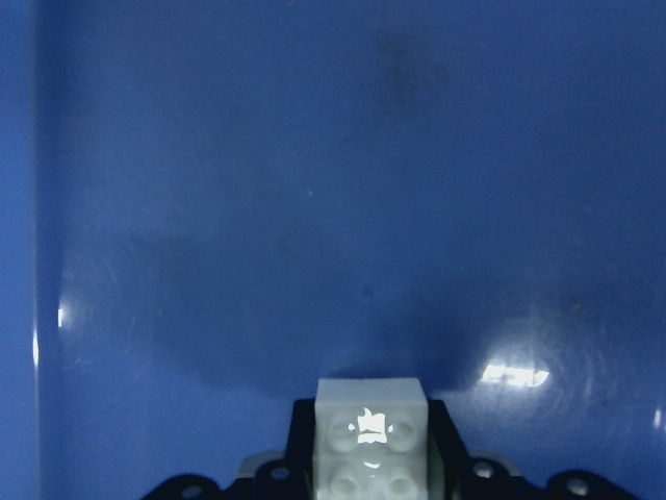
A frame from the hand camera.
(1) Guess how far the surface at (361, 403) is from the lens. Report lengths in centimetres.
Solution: 14 cm
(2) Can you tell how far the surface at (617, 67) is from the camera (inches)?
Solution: 5 in
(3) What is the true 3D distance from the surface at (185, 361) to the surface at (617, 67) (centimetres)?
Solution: 16 cm
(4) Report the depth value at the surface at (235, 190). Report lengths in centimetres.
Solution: 15 cm
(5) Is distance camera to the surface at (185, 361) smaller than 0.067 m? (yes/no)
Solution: no
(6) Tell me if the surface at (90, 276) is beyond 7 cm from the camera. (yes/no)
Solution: yes
